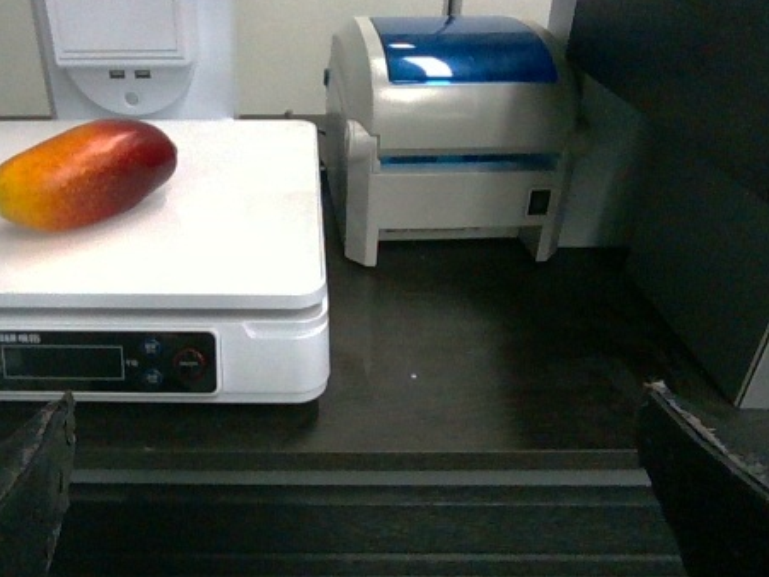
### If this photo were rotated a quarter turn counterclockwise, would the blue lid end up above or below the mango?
above

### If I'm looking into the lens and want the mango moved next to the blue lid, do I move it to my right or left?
left

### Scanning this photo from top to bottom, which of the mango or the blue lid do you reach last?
the mango

